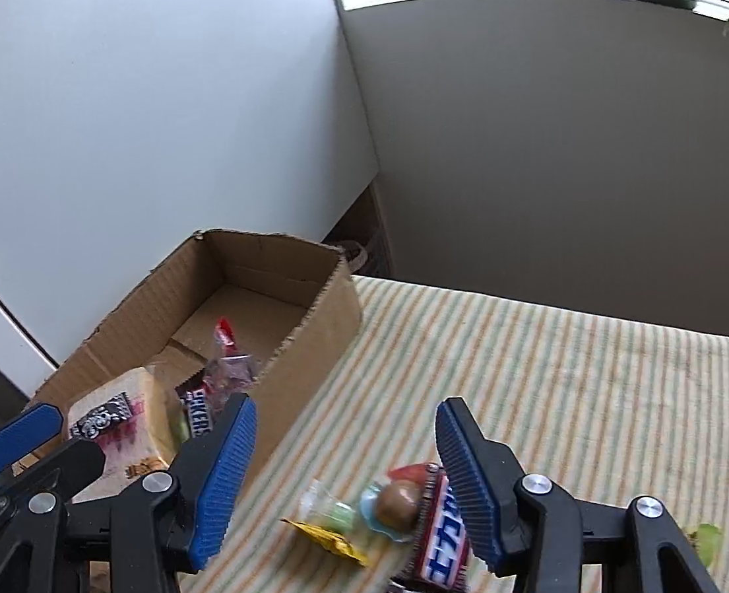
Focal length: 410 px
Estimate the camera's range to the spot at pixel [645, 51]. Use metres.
0.382 metres
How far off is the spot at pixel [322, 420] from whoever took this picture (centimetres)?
24.7 centimetres
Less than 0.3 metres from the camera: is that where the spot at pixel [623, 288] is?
no
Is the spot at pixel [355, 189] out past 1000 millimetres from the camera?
no
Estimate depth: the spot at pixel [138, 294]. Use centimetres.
29.6 centimetres
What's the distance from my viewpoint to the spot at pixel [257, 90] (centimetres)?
44.7 centimetres
